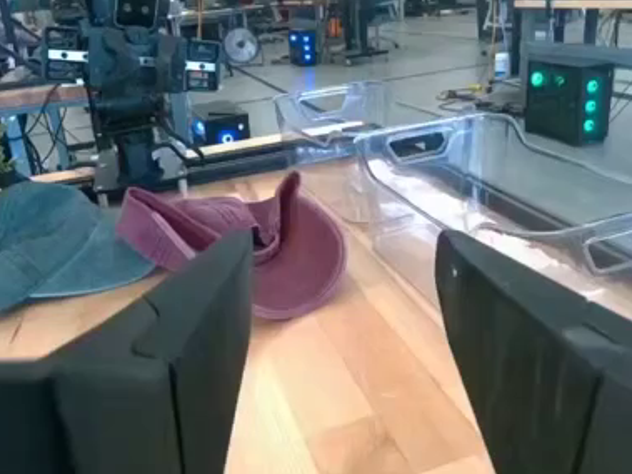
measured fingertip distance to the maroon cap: 37.0 centimeters
